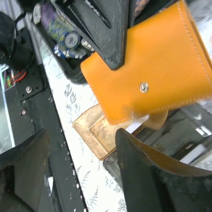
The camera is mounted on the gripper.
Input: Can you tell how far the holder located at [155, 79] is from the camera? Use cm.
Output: 16.2 centimetres
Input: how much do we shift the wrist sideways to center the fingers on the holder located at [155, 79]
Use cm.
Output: 6.2 centimetres to the right
